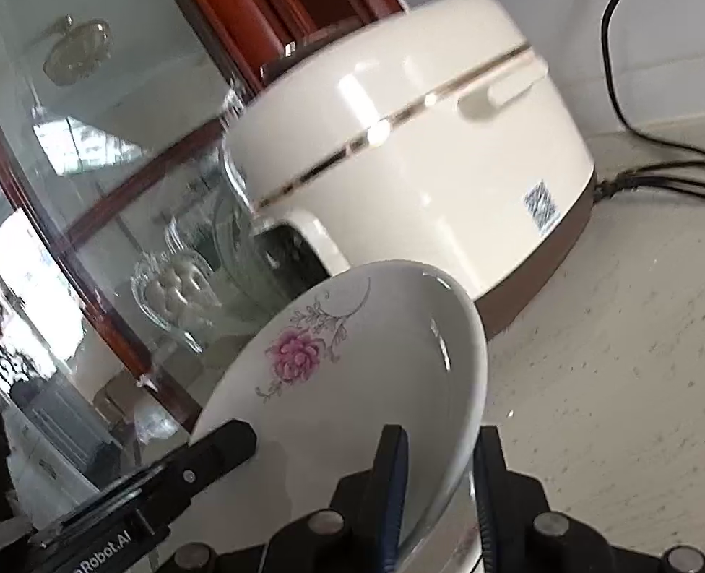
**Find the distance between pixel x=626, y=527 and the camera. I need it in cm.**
Around 12.8cm

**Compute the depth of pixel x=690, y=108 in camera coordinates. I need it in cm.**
Around 27.6cm

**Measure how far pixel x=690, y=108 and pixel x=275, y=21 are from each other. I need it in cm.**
Around 45.4cm

